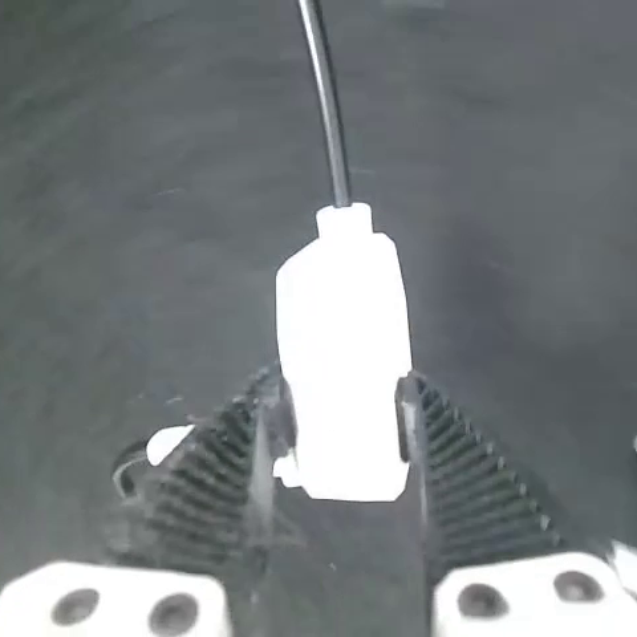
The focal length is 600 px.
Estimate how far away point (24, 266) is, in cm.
17.8
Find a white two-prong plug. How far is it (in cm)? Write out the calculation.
Position in the image: (344, 347)
Endpoints: (343, 209), (343, 499)
Apparent size = 499 - 209 = 290 px
Physical size ~ 6.3 cm
Depth = focal length * physical size / apparent size = 600 * 6.3 / 290 = 13.0 cm
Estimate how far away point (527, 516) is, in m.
0.088
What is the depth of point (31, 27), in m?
0.157
